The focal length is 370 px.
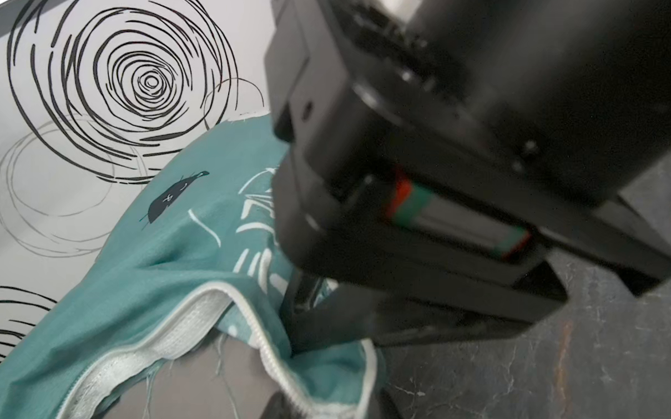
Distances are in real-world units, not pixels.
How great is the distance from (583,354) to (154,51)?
63.9 centimetres

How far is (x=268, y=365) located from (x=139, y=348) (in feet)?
0.224

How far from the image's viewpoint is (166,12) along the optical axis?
566mm

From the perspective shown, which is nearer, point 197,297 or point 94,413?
point 197,297

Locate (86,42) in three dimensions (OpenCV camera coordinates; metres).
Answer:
(-0.358, -0.225, 0.518)

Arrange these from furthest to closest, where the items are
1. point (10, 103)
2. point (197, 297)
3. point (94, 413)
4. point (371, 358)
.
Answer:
point (10, 103) → point (94, 413) → point (197, 297) → point (371, 358)

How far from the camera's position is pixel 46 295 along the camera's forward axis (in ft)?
1.816

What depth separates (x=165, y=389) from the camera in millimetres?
143

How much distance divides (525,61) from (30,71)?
25.15 inches

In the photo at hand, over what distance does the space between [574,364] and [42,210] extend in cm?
65.3

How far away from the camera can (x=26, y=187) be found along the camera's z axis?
0.518 m

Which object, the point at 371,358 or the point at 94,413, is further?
the point at 94,413

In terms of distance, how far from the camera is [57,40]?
498 millimetres

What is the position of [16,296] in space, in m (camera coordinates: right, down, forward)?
(-0.457, 0.115, 0.533)

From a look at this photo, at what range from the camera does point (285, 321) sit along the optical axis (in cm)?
12.7

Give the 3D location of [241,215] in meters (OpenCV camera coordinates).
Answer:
(-0.042, 0.002, 0.165)

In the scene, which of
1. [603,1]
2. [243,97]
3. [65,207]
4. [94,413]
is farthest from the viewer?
[243,97]

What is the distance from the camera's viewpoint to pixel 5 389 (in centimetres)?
15.9

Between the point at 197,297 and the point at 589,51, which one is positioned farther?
the point at 197,297

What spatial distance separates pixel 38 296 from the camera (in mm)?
547

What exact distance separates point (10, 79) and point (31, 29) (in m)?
0.069

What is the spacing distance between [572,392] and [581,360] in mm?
22

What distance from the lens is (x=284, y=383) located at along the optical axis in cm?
10.3
